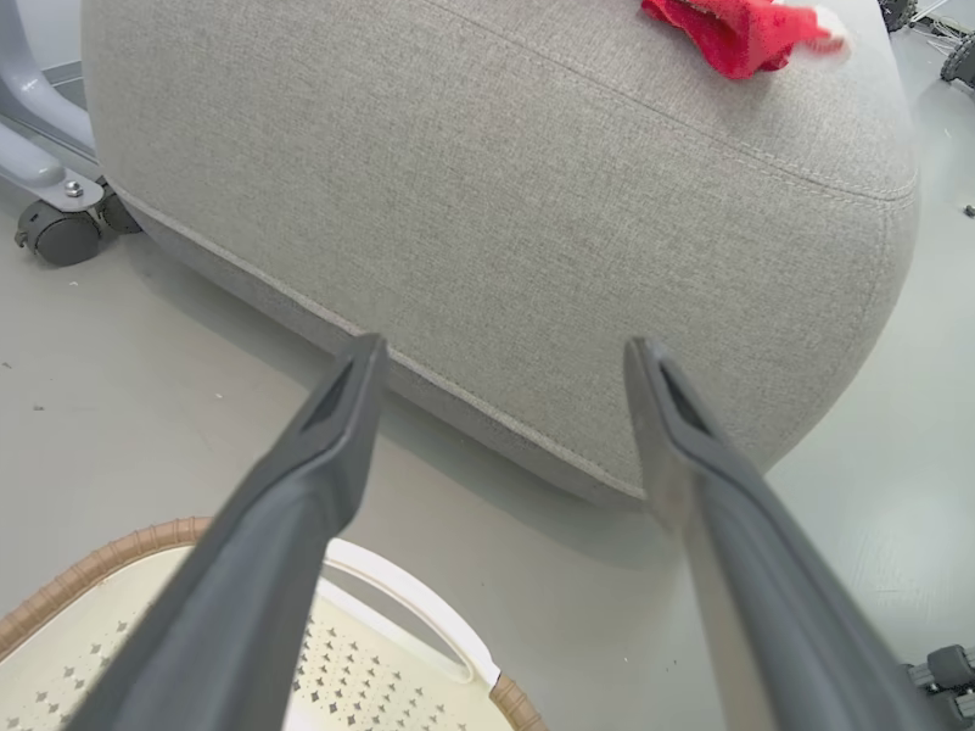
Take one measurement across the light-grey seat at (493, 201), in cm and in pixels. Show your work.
Real size: about 53.4 cm
Edges: (104, 171), (914, 234)
Size in pixels = sqrt((914 - 104)^2 + (234 - 171)^2) = 812 px
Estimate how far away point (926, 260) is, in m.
1.02
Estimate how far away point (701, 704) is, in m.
0.42
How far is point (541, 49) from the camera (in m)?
0.30
